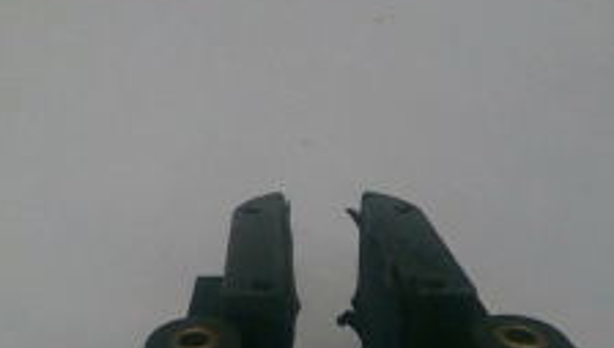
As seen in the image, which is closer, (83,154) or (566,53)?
(83,154)

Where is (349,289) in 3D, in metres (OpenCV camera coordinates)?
(0.010, 0.027, 0.140)

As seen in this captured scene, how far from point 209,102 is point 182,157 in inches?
0.94

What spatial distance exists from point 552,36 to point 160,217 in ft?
0.498

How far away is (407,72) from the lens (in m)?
0.197

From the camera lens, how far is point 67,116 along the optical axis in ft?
0.569

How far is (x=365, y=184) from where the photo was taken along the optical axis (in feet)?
0.533

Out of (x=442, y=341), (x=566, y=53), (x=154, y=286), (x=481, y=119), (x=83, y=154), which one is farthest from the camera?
(x=566, y=53)

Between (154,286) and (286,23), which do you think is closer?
(154,286)

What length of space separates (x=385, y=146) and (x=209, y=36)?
74 mm

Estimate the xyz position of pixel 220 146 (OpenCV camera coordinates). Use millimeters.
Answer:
(-25, -8, 169)

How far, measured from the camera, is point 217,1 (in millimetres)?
219

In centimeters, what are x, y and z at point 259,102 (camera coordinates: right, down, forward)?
(-1.5, -2.2, 18.3)

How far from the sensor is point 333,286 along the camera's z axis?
5.54 inches

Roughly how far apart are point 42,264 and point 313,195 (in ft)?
0.230

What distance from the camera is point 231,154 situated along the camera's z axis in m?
0.168

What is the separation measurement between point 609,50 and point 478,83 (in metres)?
0.054

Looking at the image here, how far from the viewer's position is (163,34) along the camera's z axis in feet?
0.668

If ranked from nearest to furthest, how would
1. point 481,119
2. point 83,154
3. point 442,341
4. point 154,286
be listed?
1. point 442,341
2. point 154,286
3. point 83,154
4. point 481,119

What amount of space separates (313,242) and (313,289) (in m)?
0.013

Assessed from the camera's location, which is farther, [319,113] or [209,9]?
[209,9]

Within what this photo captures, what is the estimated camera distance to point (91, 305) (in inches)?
5.22

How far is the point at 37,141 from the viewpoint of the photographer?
0.545ft
